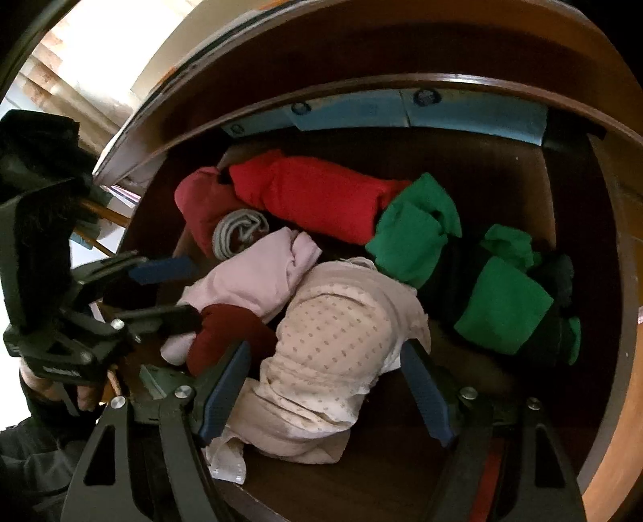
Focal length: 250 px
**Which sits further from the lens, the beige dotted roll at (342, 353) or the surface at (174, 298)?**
The surface at (174, 298)

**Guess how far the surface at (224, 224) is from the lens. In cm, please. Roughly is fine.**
Approx. 18cm

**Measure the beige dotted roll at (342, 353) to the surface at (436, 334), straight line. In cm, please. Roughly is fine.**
Approx. 6cm

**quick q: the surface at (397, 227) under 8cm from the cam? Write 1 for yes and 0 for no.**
0

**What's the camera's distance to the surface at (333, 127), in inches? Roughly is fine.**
Approx. 9in

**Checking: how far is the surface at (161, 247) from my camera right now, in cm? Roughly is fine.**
Approx. 26cm

